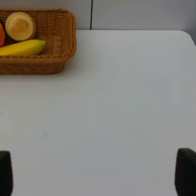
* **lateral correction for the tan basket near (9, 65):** left
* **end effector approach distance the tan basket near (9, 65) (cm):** 40
